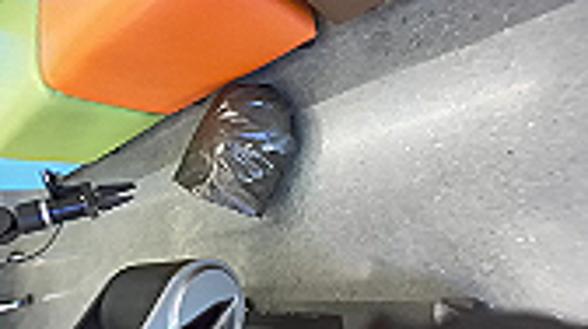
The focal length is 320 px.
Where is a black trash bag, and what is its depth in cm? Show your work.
Location: (243, 148)
Opposite edges: (214, 202), (270, 89)
Size in pixels = √((270 − 214)² + (202 − 89)²) = 126 px
Real size ≈ 29.5 cm
Depth = focal length × real size ÷ size in pixels = 320 × 29.5 ÷ 126 = 74.9 cm
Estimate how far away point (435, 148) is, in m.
0.641
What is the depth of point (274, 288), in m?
0.844
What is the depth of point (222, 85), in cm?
85.9
